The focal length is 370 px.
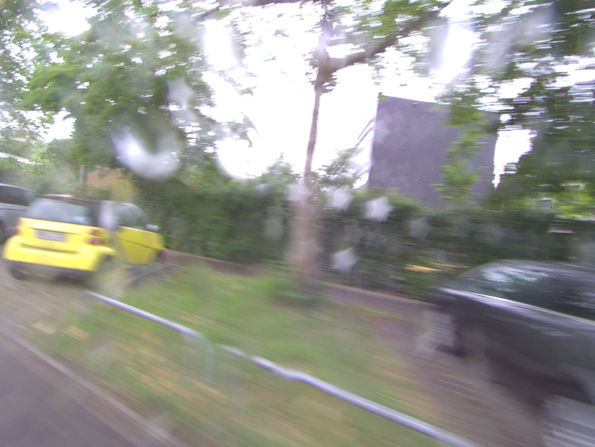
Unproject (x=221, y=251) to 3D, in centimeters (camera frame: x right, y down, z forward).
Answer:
(-247, 87, 1209)

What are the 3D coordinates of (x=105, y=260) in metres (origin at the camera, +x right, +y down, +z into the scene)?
(-3.26, 0.60, 6.41)

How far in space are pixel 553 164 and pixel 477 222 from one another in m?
2.27

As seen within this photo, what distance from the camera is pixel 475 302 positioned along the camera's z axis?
402 centimetres

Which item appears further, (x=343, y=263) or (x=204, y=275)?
(x=343, y=263)

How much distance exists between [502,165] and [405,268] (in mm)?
4111

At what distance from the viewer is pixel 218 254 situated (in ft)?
39.2

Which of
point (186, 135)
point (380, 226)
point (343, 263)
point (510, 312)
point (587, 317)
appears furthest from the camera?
point (186, 135)

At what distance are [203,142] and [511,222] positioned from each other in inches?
516

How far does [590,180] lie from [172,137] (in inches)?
606

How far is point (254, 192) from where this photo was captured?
11393mm

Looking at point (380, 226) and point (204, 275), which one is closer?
point (204, 275)

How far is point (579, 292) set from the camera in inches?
110

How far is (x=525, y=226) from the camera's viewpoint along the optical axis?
712 cm

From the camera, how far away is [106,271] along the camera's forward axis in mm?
6505

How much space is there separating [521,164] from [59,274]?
841 centimetres

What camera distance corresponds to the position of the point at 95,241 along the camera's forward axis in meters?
6.25

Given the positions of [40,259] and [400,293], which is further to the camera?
[400,293]

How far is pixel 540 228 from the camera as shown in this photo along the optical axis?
7.10m

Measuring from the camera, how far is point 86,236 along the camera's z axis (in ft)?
20.4

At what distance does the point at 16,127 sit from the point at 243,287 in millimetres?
24010

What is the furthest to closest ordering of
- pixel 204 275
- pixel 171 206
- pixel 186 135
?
pixel 186 135, pixel 171 206, pixel 204 275

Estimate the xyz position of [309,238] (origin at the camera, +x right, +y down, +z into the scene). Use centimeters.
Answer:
(21, 24, 617)
